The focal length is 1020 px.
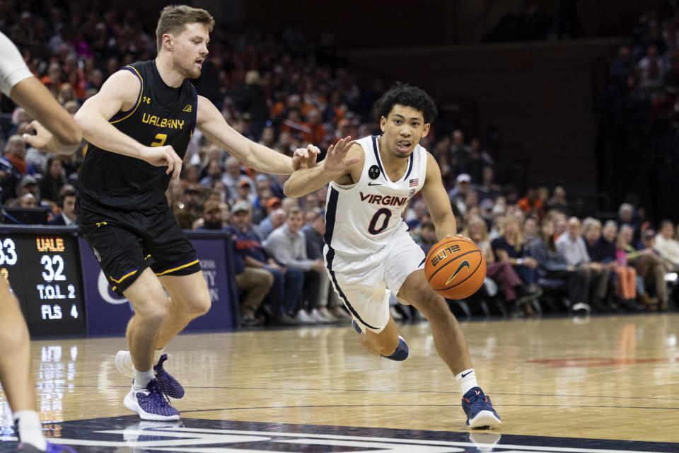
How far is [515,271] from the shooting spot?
16.4 m

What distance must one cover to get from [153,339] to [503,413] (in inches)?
75.7

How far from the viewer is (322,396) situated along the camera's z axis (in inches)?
247

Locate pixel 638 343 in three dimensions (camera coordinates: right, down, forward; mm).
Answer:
(3141, 1230, 10766)

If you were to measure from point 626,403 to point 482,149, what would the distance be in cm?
2009

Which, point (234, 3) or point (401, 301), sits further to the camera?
point (234, 3)

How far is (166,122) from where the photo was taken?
212 inches

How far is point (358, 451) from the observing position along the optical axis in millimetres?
4207

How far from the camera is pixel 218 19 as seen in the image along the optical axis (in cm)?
2484

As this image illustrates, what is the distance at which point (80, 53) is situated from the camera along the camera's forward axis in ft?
57.4

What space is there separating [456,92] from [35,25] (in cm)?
1348

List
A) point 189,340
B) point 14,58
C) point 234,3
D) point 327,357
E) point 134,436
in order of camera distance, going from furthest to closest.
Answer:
point 234,3, point 189,340, point 327,357, point 134,436, point 14,58

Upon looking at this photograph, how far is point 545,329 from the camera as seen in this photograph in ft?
42.8

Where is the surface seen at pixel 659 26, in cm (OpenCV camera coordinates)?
(772, -482, 2470)

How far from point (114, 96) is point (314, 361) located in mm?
4036

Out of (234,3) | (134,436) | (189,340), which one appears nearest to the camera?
(134,436)

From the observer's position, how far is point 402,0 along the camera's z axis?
29.1 meters

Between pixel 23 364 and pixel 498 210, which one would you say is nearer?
pixel 23 364

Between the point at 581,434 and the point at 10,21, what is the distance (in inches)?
576

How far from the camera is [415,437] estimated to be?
15.3ft

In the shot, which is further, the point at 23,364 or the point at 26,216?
the point at 26,216

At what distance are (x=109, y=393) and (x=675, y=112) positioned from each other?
741 inches

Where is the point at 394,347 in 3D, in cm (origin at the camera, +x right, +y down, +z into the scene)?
(35, 76, 646)
